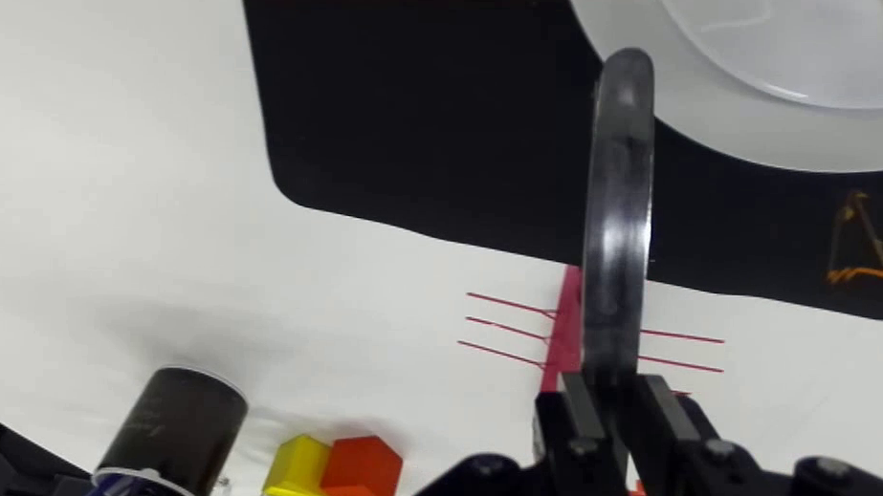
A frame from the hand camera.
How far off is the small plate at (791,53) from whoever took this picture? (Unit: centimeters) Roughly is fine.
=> 24 centimeters.
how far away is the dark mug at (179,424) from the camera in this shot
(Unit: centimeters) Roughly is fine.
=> 53 centimeters or so.
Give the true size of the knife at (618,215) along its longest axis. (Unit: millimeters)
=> Somewhere around 79 millimeters.
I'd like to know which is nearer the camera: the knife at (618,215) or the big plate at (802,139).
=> Pretty sure it's the knife.
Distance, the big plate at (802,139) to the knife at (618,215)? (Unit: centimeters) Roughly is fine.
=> The distance is about 16 centimeters.
